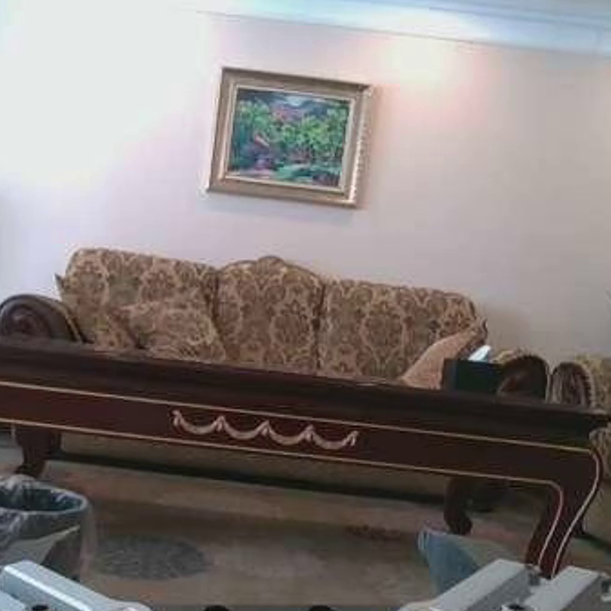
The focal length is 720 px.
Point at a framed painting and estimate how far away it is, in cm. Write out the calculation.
Pixel: (288, 142)
Opposite edges: (217, 129), (365, 146)
Span in pixels = √((365 - 217)² + (146 - 129)²) = 149 px
True span ≈ 78.4 cm
Depth = focal length × true span / span in pixels = 720 × 78.4 / 149 = 378.8 cm
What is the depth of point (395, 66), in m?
3.745
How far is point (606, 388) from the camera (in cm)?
254.2
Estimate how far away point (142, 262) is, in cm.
352.8
